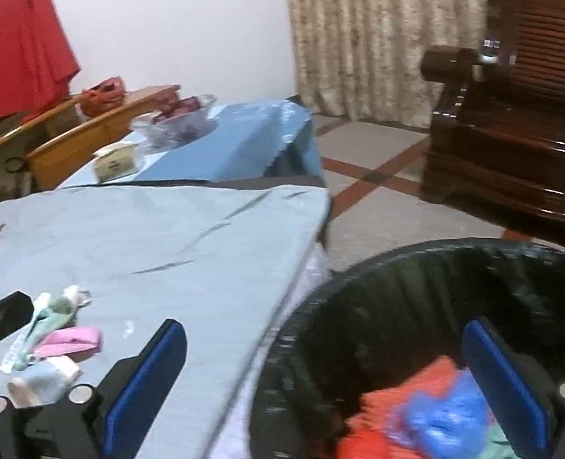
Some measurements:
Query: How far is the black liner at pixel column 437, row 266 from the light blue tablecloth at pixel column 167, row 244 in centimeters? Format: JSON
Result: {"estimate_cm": 36.3}
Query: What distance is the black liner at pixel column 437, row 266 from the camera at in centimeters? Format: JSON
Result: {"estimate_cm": 33.1}
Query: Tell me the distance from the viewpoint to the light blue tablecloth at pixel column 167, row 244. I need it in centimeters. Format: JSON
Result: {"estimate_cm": 48.6}
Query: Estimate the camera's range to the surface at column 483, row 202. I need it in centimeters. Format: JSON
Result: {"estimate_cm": 124.8}
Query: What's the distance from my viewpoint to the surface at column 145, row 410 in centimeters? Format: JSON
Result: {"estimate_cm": 7.9}
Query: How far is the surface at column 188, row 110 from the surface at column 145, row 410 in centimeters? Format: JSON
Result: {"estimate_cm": 92.1}
